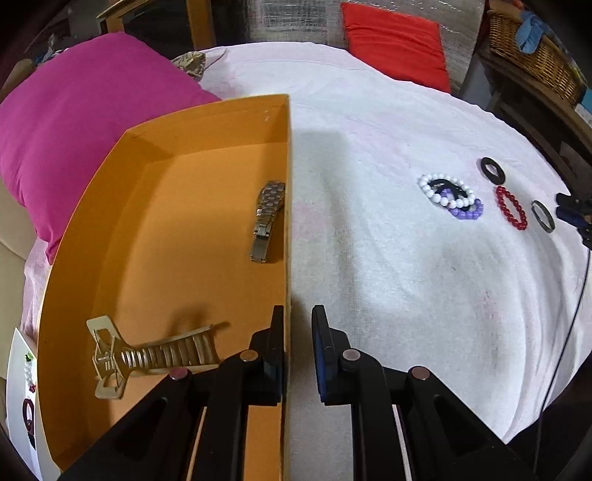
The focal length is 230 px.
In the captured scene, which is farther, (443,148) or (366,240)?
(443,148)

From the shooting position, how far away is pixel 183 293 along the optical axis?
15.4 centimetres

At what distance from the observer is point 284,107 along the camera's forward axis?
0.186m

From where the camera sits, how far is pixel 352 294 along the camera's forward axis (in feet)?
0.494

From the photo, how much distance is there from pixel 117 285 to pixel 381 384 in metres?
0.212

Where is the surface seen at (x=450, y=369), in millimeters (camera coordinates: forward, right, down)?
(121, 112, 83)

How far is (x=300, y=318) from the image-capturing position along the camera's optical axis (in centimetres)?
14.4

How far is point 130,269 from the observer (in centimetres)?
16.4

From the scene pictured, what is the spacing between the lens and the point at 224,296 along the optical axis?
0.504ft

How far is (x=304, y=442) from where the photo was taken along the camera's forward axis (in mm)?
105

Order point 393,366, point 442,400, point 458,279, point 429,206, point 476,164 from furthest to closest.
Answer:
point 476,164, point 429,206, point 458,279, point 393,366, point 442,400

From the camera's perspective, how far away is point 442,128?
281 mm

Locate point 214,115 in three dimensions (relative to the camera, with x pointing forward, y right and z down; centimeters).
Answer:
(19.1, -8.4, -14.2)

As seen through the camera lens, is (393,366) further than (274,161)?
No

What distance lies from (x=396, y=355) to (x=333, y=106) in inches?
13.67

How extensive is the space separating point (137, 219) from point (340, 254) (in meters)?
0.198

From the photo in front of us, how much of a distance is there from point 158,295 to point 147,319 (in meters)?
0.022

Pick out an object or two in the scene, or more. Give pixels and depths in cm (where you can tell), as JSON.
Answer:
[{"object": "metal bangle", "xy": [543, 217]}, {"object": "metal watch", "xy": [266, 218], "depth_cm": 17.0}, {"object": "wicker basket", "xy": [547, 63]}, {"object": "red cushion", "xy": [396, 55]}, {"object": "pink pillow", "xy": [74, 122]}, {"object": "orange box", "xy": [92, 207]}]
